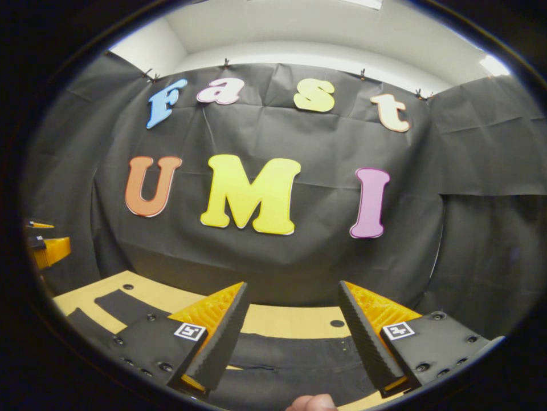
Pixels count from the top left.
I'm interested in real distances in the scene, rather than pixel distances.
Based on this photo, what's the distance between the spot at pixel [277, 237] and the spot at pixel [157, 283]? 61.3 cm
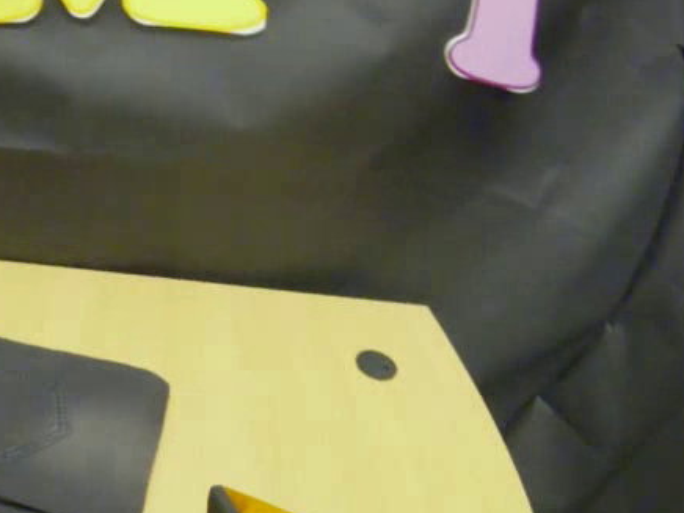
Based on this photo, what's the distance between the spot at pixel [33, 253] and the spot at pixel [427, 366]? 54.2 cm
